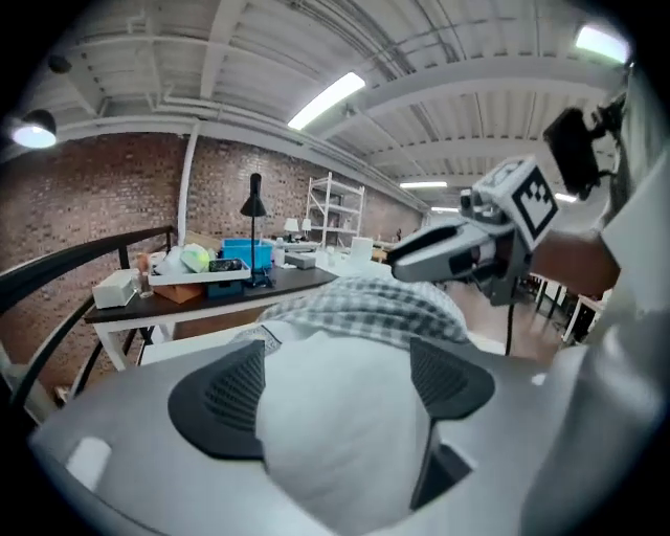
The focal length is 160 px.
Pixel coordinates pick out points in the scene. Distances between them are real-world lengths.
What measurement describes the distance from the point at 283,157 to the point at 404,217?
4806 mm

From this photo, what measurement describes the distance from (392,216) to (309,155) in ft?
11.199

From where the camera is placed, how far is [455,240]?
0.138 metres

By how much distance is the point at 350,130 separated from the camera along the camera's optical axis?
2418 mm

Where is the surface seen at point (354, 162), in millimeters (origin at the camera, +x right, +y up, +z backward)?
(344, 2284, -3170)

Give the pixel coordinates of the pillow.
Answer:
(345,420)

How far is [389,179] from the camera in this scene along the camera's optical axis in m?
3.797

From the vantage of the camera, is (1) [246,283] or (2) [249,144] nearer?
(1) [246,283]

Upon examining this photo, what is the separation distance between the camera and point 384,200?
185.33 inches

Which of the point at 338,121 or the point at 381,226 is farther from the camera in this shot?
the point at 381,226

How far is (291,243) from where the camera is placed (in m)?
2.254

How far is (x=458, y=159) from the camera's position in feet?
8.645

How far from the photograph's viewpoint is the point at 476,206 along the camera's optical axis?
135 mm

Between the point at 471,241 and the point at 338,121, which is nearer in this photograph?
the point at 471,241

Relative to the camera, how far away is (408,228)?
240.80 inches

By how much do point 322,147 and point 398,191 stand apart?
309.8 centimetres

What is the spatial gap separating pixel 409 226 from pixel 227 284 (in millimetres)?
6741

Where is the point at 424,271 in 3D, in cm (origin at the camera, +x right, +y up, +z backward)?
(8.6, -0.7, -14.9)
